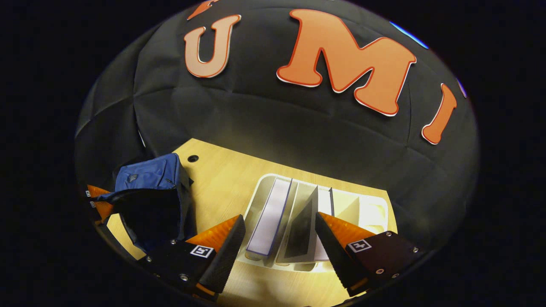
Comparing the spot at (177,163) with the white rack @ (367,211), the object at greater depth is the spot at (177,163).
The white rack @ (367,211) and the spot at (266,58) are five hundred twenty-four millimetres apart.
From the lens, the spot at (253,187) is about four hundred ninety millimetres away.
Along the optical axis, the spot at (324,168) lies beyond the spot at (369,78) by three hundred thirteen millimetres.
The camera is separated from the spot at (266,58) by two hundred ninety-one millimetres.
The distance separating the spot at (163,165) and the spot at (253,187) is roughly three hundred forty-one millimetres.
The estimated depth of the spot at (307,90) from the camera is three hundred thirty-seven millimetres.
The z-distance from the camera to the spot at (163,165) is three hundred fifty-four millimetres.
